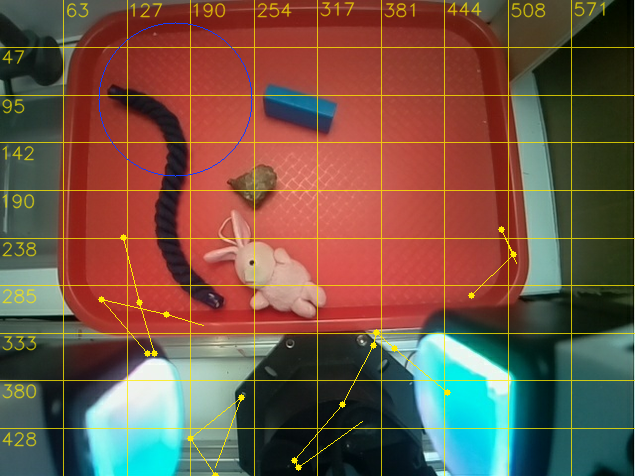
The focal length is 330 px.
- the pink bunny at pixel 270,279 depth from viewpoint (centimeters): 26.1
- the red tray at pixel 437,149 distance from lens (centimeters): 29.9
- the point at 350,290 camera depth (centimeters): 28.8
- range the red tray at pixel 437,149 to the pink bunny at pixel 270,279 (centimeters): 19.3
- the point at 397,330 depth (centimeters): 28.6
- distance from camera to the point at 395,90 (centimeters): 30.1
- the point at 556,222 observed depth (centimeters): 30.3
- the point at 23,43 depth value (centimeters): 27.3
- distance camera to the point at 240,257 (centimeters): 26.6
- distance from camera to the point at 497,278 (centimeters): 29.2
